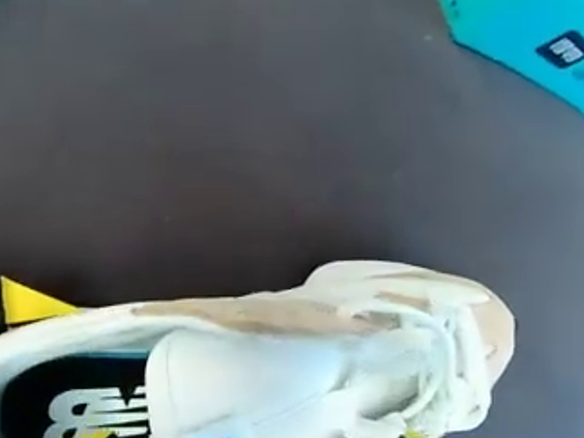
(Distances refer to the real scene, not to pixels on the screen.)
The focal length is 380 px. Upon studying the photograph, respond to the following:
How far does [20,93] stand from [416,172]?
0.862 ft

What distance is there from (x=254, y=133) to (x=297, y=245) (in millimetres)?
71

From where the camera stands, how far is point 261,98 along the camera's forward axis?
229 millimetres

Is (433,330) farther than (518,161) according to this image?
No

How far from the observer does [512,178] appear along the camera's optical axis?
299 millimetres

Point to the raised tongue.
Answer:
(217, 424)

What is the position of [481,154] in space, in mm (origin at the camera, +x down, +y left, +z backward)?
(-60, -157, -288)

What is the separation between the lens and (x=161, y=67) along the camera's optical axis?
0.213m

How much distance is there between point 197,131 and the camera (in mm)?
212

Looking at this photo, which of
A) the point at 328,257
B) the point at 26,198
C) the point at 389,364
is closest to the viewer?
the point at 389,364

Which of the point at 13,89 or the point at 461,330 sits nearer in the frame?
the point at 461,330

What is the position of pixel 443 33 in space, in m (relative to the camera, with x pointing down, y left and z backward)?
(-0.180, -0.142, -0.308)

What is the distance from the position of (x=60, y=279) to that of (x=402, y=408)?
0.173 metres

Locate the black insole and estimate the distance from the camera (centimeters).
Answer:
[80,409], 12.6 centimeters

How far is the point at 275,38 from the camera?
0.798 ft

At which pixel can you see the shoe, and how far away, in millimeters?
(376, 326), 120 millimeters

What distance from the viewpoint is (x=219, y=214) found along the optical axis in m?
0.206

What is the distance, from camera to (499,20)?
0.879ft

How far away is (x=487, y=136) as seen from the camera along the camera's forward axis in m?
0.297

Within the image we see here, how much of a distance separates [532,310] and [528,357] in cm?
4.1
